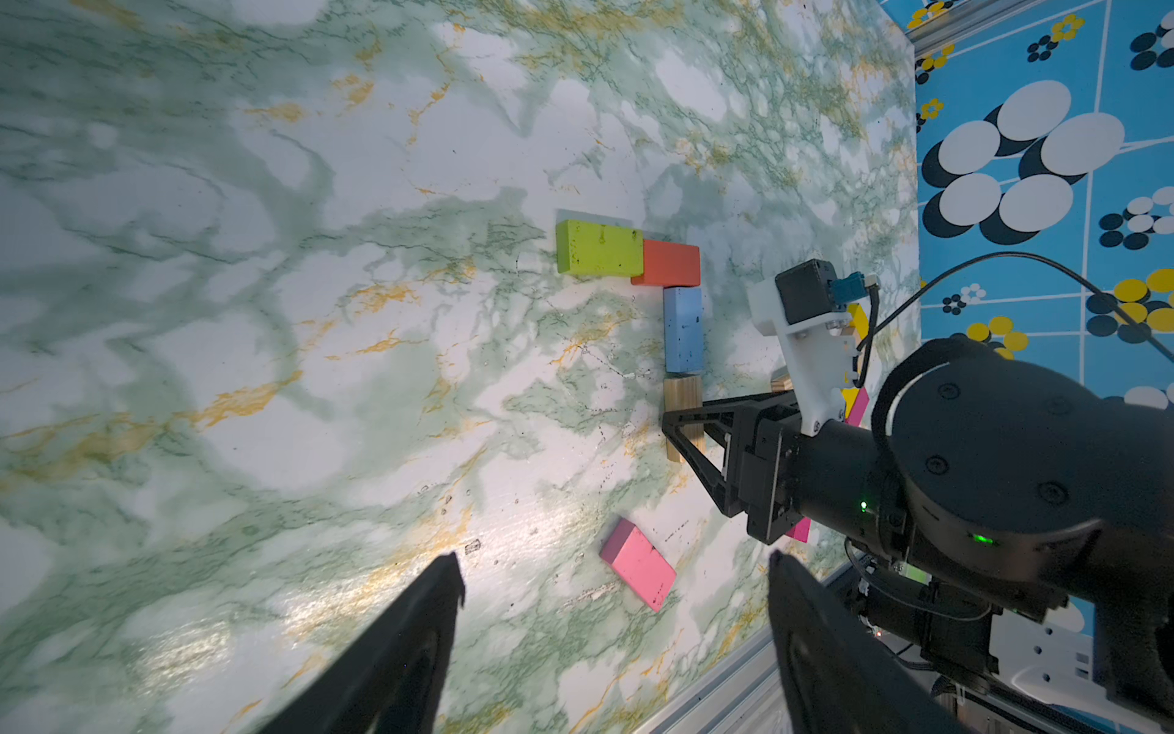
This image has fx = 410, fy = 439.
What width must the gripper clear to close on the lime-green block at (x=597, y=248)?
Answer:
3.1 cm.
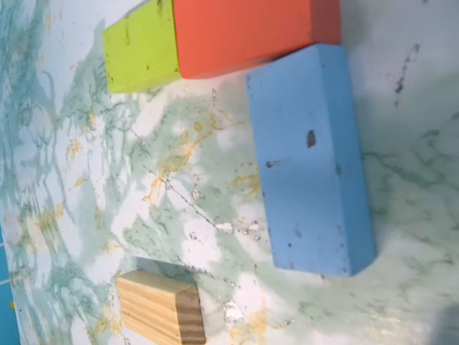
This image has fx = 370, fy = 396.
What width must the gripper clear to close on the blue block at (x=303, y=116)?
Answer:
2.9 cm.
